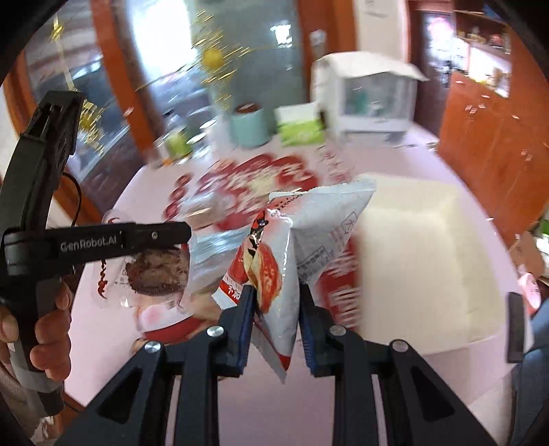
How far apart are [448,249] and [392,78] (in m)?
0.471

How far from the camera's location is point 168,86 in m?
0.524

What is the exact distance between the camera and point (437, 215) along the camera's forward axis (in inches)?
14.56

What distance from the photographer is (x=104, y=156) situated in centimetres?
116.3

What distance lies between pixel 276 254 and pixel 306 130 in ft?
1.934

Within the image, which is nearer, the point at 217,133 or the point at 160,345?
the point at 160,345

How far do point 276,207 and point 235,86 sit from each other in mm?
686

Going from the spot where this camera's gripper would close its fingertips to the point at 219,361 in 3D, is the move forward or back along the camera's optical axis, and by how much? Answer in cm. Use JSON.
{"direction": "back", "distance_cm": 6.5}

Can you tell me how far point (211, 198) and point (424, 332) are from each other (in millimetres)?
486

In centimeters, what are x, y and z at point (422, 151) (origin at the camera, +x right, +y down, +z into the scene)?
(51.0, -29.4, 55.1)

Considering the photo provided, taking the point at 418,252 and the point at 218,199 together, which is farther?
the point at 218,199

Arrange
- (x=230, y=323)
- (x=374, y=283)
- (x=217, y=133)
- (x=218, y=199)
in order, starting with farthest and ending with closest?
(x=217, y=133)
(x=218, y=199)
(x=374, y=283)
(x=230, y=323)

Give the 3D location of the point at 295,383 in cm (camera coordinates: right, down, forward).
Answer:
(2.8, 20.6, 24.0)

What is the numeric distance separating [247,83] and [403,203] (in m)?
0.606

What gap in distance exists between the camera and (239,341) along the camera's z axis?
2.89 inches

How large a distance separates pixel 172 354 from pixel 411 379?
87 millimetres

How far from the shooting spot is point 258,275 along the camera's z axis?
108mm

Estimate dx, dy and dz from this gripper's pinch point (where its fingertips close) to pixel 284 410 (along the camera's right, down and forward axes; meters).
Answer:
(0.012, 0.204, 0.086)

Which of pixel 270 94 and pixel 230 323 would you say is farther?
pixel 270 94

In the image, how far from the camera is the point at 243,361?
67 millimetres

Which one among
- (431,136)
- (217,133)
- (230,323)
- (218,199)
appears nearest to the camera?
(230,323)

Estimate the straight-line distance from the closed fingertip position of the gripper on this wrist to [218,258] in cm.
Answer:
21.8

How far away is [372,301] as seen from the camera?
0.297m

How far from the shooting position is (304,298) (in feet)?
0.332

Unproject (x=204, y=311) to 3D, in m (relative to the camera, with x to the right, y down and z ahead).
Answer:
(-0.115, 0.122, 0.312)

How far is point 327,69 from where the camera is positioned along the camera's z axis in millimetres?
455

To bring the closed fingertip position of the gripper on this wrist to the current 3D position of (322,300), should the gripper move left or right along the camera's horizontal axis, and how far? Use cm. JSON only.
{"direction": "right", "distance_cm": 7.3}
